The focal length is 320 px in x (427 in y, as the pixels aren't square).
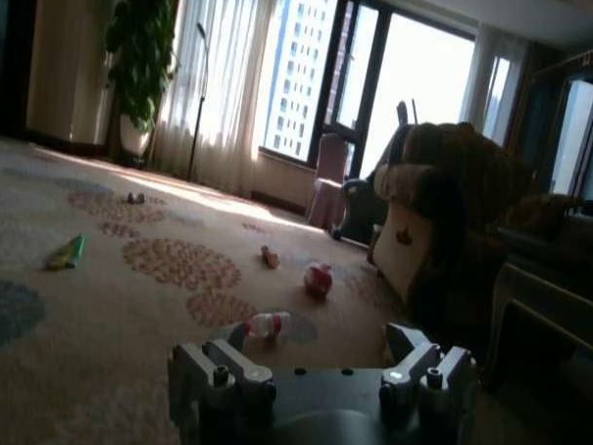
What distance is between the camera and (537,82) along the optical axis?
3.77m

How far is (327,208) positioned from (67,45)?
2879 millimetres

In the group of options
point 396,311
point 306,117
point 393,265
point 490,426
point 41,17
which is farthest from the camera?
point 306,117

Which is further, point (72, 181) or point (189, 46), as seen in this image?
point (189, 46)

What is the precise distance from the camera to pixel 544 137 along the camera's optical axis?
12.441ft

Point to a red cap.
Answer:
(247,327)

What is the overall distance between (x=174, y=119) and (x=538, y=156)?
4.49 m

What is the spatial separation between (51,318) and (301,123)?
370.3cm

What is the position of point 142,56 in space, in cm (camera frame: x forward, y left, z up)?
(328.0, 157.8, 127.9)

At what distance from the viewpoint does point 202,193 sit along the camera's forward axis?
134.27 inches

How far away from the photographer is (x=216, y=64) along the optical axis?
3982 mm

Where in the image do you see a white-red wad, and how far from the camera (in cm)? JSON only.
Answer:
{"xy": [318, 278], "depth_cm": 165.0}

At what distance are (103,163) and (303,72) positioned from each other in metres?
2.51

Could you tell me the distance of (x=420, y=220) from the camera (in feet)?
5.99

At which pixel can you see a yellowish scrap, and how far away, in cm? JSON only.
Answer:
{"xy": [269, 256], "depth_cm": 189.4}

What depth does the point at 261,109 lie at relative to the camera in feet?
13.60

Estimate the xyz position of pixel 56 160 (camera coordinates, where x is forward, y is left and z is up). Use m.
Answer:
(2.708, 2.035, 0.396)

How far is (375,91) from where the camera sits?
167.50 inches

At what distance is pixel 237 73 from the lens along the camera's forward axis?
4.00 metres

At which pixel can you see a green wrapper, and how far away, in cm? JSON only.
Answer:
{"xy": [66, 253], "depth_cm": 121.2}

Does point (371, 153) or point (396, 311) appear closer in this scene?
point (396, 311)
